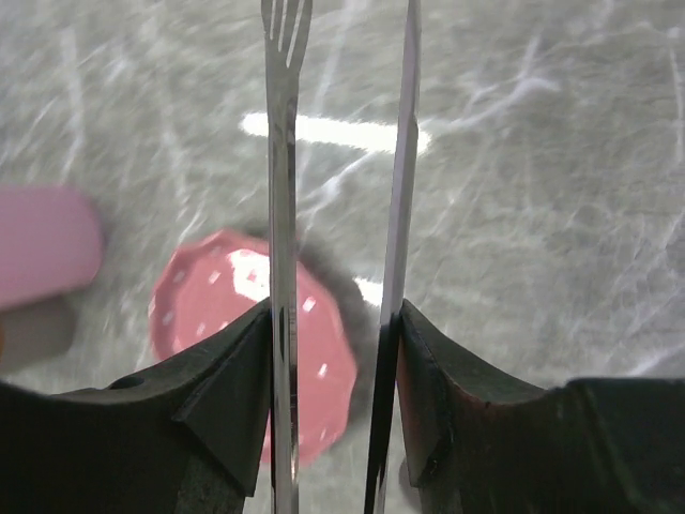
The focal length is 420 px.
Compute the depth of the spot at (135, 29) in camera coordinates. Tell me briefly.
It's about 338 millimetres away.
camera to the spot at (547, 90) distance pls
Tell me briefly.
Around 234 millimetres.
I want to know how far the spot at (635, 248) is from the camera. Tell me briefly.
233 millimetres from the camera.
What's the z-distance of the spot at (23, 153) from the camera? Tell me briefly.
Estimated at 426 millimetres.
